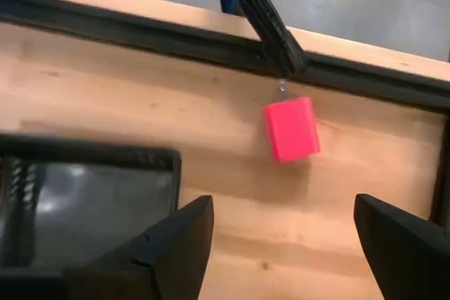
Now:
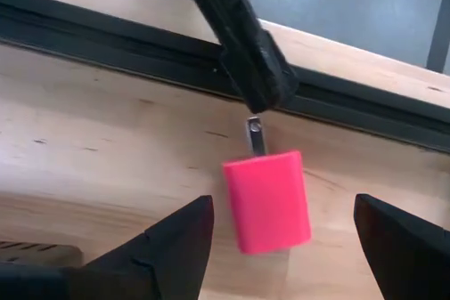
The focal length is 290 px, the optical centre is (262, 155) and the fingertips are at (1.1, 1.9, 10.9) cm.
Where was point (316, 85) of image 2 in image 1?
[321, 62]
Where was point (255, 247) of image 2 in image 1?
[283, 156]
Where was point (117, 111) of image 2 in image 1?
[197, 86]
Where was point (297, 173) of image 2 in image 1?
[309, 110]
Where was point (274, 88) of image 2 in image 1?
[293, 61]
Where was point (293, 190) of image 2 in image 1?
[306, 120]
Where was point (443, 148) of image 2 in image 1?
[412, 101]
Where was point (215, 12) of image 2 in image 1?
[257, 21]
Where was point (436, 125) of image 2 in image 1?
[406, 85]
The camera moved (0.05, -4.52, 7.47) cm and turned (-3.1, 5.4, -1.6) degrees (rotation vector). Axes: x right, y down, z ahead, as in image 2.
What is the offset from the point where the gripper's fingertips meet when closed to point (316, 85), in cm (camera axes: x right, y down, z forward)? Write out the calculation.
Match in image 1: (321, 62)
Lens distortion: small
Corrected for the turn = (321, 62) rotated by (3.1, -5.4, 1.6) degrees = (297, 47)
Shift in y = 47 - 85 = -38 px
Pixels from centre = 47 - 155 = -108 px
Depth = (focal length * move down - pixels from centre * move ahead) / shift = (290 * (-4.52) - (-108) * 7.47) / (-38) = (-1310.8 - (-806.76)) / (-38) = -504.04 / (-38) = 13.3 cm
Right of the camera = (x - centre x) * depth / focal length = (316 - 262) * 13.3 / 290 = 2.5 cm
Down from the camera = (y - centre y) * depth / focal length = (85 - 155) * 13.3 / 290 = -3.2 cm
Offset = (right, down, depth) - fingertips = (2.5, -3.2, 13.3) - (1.1, 1.9, 10.9) = (1.4, -5.1, 2.4) cm
Would the fingertips close on that exact spot? no
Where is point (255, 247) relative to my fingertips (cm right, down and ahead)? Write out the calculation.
Match in image 1: (283, 156)
Lens distortion: small
Corrected for the turn = (283, 156) rotated by (3.1, -5.4, 1.6) degrees = (256, 141)
Shift in y = 141 - 247 = -106 px
Pixels from centre = 141 - 155 = -14 px
Depth = (focal length * move down - pixels from centre * move ahead) / shift = (290 * (-4.52) - (-14) * 7.47) / (-106) = (-1310.8 - (-104.58)) / (-106) = -1206.22 / (-106) = 11.4 cm
Right of the camera = (x - centre x) * depth / focal length = (255 - 262) * 11.4 / 290 = -0.3 cm
Down from the camera = (y - centre y) * depth / focal length = (247 - 155) * 11.4 / 290 = 3.6 cm
Offset = (right, down, depth) - fingertips = (-0.3, 3.6, 11.4) - (1.1, 1.9, 10.9) = (-1.4, 1.7, 0.5) cm
Would the fingertips close on that exact spot? maybe
